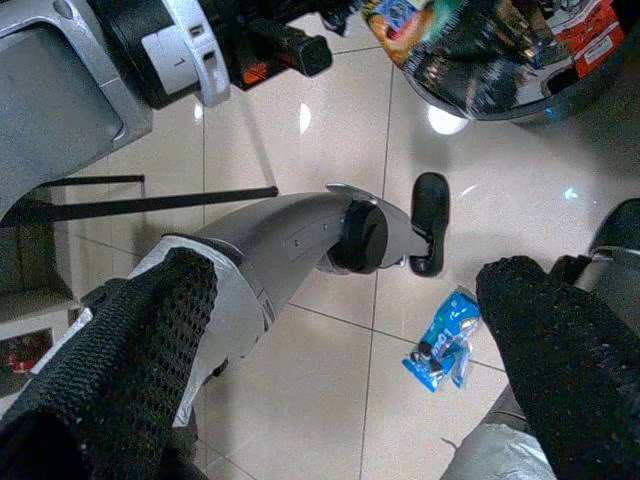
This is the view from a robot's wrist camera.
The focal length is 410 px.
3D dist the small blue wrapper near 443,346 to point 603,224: 12 inches
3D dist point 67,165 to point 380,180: 25 inches
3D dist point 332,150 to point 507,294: 29 inches
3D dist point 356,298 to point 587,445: 30 inches
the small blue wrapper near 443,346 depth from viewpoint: 27 inches
